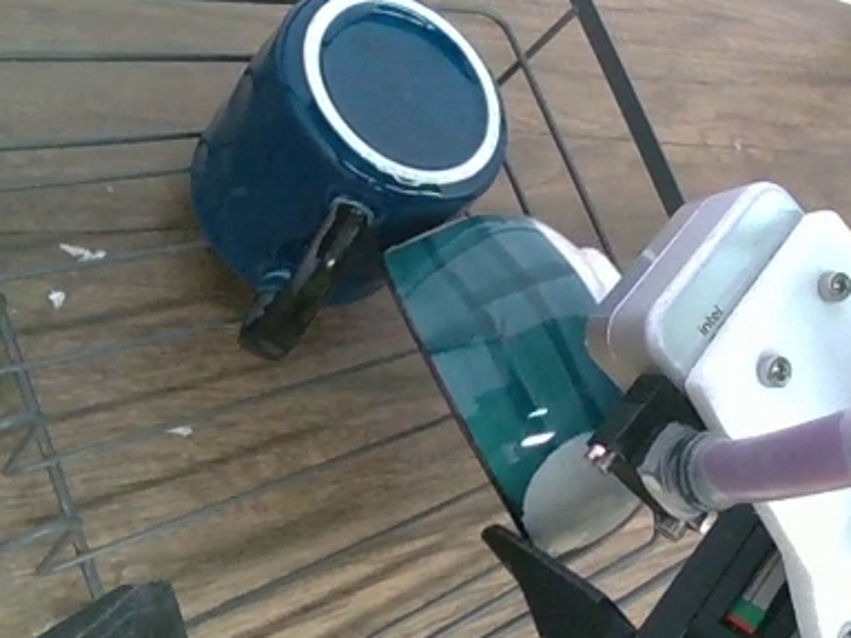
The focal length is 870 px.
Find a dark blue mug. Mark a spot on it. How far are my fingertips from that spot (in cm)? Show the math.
Where the fingertips would meet: at (526, 631), depth: about 9.5 cm
Dark blue mug: at (357, 136), depth: about 25.9 cm
Forward = object depth - fingertip depth = 25.9 - 9.5 = 16.4 cm
Right of the fingertips: about -4.9 cm
Down from the fingertips: about -8.8 cm
Straight-line distance = sqrt(forward^2 + right^2 + down^2) = sqrt(16.4^2 + (-4.9)^2 + (-8.8)^2) = 19.2 cm
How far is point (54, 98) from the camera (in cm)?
32.0
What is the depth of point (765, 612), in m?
0.17
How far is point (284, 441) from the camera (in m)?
0.32
